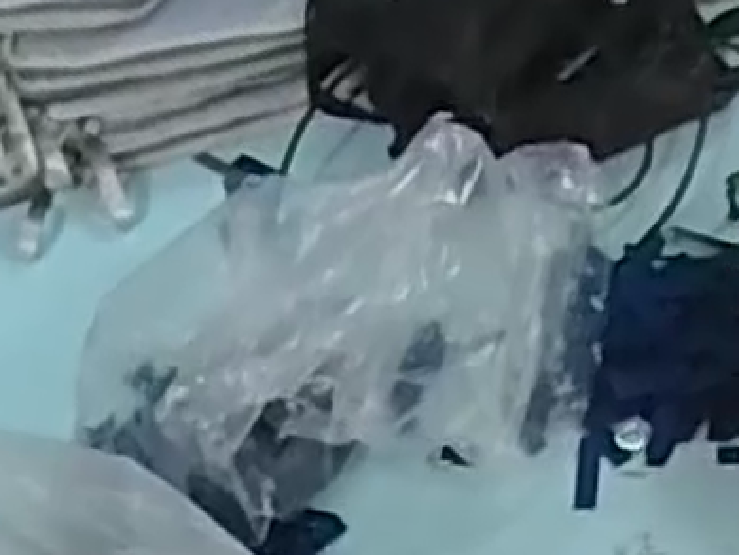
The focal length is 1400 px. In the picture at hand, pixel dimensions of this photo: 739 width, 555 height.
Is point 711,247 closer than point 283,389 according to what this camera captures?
No

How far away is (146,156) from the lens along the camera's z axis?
1.01 meters

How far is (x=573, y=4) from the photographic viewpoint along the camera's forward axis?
3.085 feet

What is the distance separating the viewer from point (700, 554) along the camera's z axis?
2.362 feet

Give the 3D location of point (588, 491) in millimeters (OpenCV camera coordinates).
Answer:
(120, 118, 761)

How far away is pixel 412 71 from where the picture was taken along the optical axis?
974mm

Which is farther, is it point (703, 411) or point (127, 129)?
point (127, 129)

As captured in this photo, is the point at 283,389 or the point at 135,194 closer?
the point at 283,389

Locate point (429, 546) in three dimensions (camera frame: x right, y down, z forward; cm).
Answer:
(3.2, 14.7, 75.8)

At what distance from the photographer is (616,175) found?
2.973 feet

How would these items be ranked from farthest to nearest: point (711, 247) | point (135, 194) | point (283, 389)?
point (135, 194) → point (711, 247) → point (283, 389)

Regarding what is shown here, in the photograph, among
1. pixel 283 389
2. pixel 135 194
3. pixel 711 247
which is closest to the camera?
pixel 283 389

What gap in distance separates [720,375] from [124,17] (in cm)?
46.3

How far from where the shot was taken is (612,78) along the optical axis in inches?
36.54

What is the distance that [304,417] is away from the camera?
74.9 cm

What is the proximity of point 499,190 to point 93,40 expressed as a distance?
0.32 metres

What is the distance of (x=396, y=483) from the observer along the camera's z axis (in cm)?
78.3

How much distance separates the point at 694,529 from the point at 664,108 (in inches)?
12.13

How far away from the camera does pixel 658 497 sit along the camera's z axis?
2.460ft

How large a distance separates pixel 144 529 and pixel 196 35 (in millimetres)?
462

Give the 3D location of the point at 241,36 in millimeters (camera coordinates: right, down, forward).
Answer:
(-86, -164, 992)

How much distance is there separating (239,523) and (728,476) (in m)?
0.26
